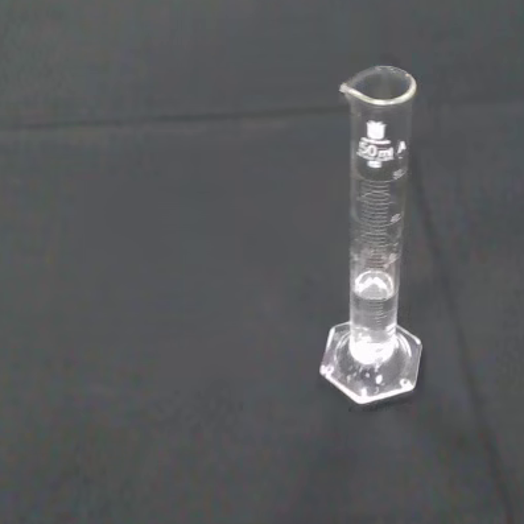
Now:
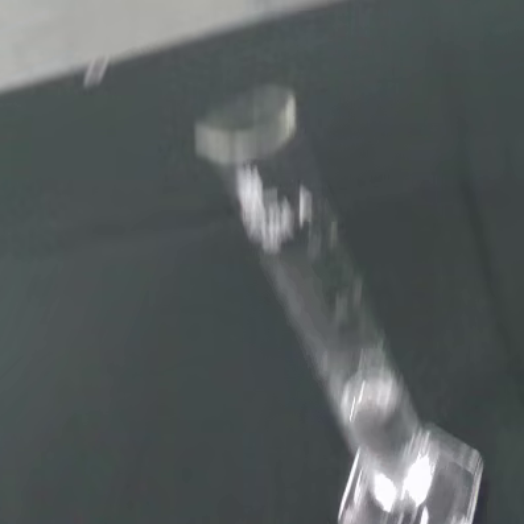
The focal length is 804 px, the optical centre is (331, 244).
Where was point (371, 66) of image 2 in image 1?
[316, 8]
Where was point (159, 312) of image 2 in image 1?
[141, 195]
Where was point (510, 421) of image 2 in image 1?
[439, 317]
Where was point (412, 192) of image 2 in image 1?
hidden
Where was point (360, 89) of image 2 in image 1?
[308, 27]
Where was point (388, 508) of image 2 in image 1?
[358, 366]
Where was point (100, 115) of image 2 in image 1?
out of view
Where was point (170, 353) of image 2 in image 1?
[159, 232]
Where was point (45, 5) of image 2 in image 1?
out of view
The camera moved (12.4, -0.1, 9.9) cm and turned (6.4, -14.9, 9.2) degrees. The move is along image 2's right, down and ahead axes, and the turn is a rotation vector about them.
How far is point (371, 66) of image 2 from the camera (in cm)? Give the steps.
Same point in image 1: (316, 8)
Lens distortion: small
Corrected for the turn = (316, 8) rotated by (-6.4, 14.9, -9.2) degrees = (495, 87)
Parallax in x = 495 − 371 = 124 px
Pixels from centre = 495 − 331 = 164 px
Depth = (focal length × move right − pixels from centre × move ahead) ÷ parallax = (804 × 12.4 − 164 × 9.9) ÷ 124 = (9969.6 − 1623.6) ÷ 124 = 8346 ÷ 124 = 67.3 cm
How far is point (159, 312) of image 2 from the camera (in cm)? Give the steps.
Same point in image 1: (141, 195)
Lens distortion: small
Corrected for the turn = (141, 195) rotated by (-6.4, 14.9, -9.2) degrees = (355, 299)
Parallax in x = 355 − 159 = 196 px
Pixels from centre = 355 − 331 = 24 px
Depth = (focal length × move right − pixels from centre × move ahead) ÷ parallax = (804 × 12.4 − 24 × 9.9) ÷ 196 = (9969.6 − 237.6) ÷ 196 = 9732 ÷ 196 = 49.7 cm
